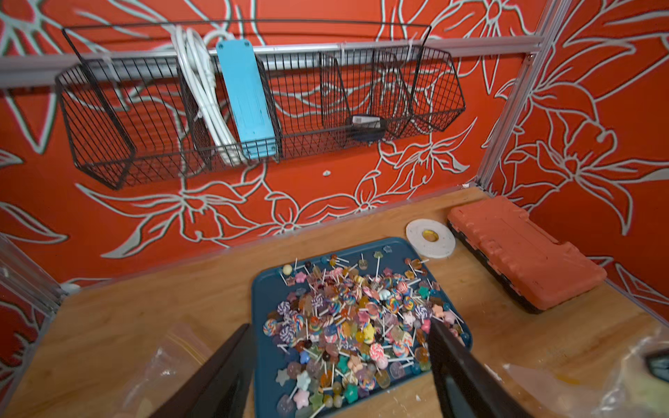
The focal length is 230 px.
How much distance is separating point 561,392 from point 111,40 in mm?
839

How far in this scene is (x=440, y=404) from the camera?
8.5 cm

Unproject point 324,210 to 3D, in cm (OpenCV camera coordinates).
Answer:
(-4.0, 2.1, 66.5)

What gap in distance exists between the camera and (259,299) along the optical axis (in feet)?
1.574

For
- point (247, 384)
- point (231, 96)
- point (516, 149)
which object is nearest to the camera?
point (247, 384)

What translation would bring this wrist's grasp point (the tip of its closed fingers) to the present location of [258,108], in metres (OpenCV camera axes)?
(-0.118, -0.179, 0.250)

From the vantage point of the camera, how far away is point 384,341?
40.0 centimetres

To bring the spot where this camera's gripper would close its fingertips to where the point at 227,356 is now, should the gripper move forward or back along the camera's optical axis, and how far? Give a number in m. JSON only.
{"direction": "back", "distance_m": 0.021}

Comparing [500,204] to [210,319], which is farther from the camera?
[500,204]

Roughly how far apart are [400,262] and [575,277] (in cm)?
33.5

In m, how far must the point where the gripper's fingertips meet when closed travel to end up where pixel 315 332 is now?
0.337

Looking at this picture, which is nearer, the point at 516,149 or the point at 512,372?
the point at 512,372

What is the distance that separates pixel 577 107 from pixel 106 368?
3.610 feet

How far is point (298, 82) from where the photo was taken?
1.505ft

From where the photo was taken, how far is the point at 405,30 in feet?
1.567

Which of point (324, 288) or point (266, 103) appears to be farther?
point (324, 288)

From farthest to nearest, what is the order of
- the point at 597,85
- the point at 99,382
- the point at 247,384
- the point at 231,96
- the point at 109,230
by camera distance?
the point at 597,85 > the point at 109,230 > the point at 99,382 > the point at 231,96 > the point at 247,384

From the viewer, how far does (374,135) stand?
1.424 feet

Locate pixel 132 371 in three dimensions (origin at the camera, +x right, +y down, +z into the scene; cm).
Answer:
(-34.0, 26.1, 38.6)

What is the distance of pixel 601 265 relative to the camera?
0.590 meters

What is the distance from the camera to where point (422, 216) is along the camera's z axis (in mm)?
681

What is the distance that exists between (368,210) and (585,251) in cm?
57.8

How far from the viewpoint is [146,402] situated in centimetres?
35.3

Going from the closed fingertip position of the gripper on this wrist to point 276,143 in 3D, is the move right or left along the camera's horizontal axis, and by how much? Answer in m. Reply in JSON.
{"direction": "left", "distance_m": 0.089}

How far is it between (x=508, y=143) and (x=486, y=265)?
0.426 m

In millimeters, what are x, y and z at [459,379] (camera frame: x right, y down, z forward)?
(37, 51, 72)

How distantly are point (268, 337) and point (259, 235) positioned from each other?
26.4 cm
